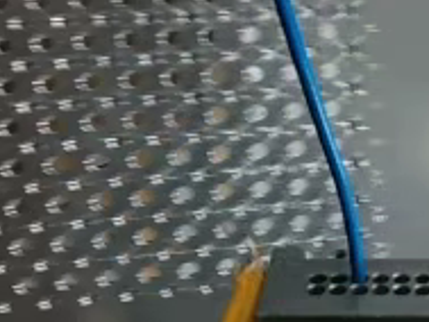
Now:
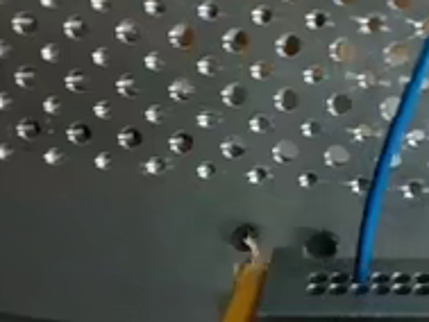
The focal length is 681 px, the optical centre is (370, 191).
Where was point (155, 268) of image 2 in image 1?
out of view
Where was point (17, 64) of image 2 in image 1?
out of view
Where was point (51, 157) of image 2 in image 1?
out of view
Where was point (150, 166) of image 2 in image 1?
out of view
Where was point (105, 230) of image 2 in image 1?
out of view
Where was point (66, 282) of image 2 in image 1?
out of view
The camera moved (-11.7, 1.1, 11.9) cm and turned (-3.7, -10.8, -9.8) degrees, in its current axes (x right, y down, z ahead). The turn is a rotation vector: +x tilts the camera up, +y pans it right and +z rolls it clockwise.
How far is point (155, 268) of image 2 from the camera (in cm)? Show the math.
Match in image 1: out of view, so can't triangulate
Depth: about 27.3 cm
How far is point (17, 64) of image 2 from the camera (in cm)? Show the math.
Match in image 1: out of view, so can't triangulate
Depth: about 26.1 cm
